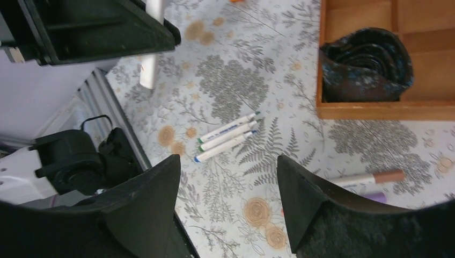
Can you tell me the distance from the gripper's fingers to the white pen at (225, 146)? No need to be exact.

~0.22 m.

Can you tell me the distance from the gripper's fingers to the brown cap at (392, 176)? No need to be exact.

~0.22 m.

